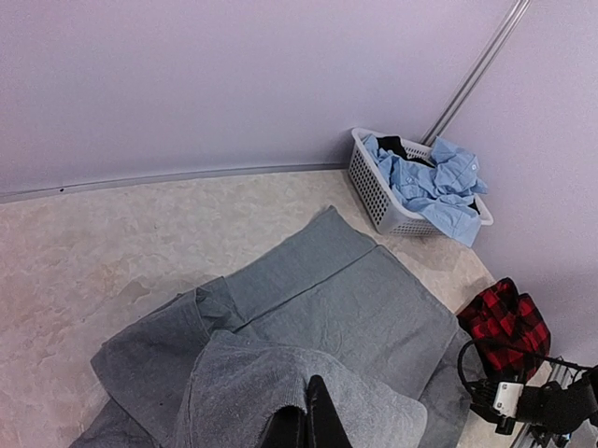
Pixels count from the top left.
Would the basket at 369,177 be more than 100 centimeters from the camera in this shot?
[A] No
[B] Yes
A
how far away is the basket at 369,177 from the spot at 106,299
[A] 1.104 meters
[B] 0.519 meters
B
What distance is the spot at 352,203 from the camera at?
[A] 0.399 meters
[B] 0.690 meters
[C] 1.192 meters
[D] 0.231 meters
B
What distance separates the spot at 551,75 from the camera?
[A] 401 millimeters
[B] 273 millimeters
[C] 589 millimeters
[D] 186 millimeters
C
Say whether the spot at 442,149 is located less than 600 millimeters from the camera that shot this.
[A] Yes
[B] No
B
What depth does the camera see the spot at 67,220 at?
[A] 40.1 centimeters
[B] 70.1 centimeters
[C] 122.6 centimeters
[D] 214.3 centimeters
A
